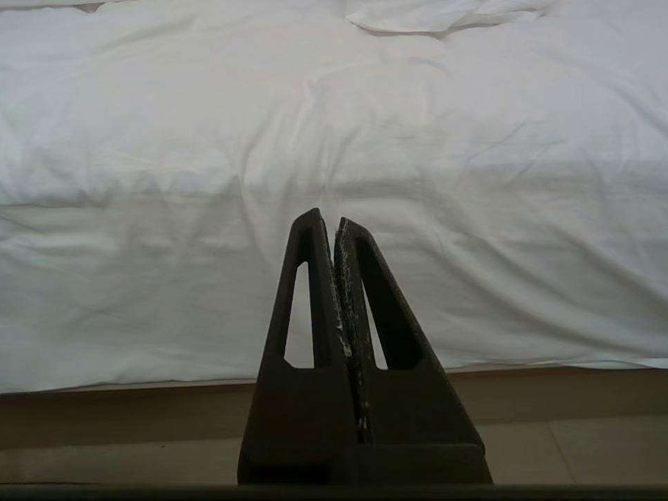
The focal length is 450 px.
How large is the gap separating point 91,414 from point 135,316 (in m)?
0.468

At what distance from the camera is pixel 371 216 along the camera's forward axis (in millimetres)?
368

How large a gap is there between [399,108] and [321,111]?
63 millimetres

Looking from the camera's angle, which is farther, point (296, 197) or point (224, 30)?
point (224, 30)

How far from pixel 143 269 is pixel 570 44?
48.1cm

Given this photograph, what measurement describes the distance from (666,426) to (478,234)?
0.679 meters

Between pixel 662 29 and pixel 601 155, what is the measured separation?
0.252 metres

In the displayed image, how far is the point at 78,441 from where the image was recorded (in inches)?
28.05

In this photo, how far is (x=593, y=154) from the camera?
376 millimetres

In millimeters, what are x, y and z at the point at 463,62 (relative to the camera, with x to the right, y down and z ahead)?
(121, -178, 435)

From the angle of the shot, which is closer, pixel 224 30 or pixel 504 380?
pixel 224 30

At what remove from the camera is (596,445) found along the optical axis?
77.1 centimetres

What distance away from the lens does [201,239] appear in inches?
14.32

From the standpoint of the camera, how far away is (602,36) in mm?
502

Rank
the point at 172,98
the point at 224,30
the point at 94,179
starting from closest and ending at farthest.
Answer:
1. the point at 94,179
2. the point at 172,98
3. the point at 224,30

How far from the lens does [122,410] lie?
75.3cm

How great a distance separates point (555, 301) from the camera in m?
0.434

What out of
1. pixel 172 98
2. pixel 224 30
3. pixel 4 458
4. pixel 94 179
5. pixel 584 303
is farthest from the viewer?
pixel 4 458

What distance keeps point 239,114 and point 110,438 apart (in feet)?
2.045

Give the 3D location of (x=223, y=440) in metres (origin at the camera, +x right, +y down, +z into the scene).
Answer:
(-0.185, 0.317, 0.732)

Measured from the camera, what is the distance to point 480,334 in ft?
1.501

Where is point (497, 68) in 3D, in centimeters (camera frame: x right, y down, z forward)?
(14.9, -16.7, 42.4)

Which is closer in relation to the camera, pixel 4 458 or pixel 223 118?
pixel 223 118
